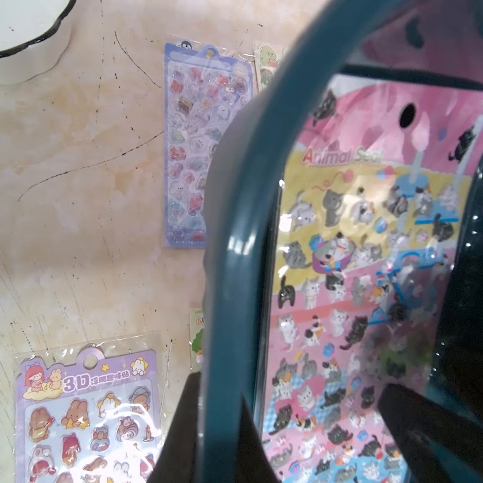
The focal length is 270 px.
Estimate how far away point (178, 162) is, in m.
0.246
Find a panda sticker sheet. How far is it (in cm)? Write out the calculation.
Position in the image: (87, 413)
Opposite edges: (16, 418), (159, 418)
Size in the image = 159 − 16 = 143 px
Real size ≈ 9.5 cm
Distance = focal length × real size ÷ size in the image = 270 × 9.5 ÷ 143 = 17.9 cm
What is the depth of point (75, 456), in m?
0.186
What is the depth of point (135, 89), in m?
0.248
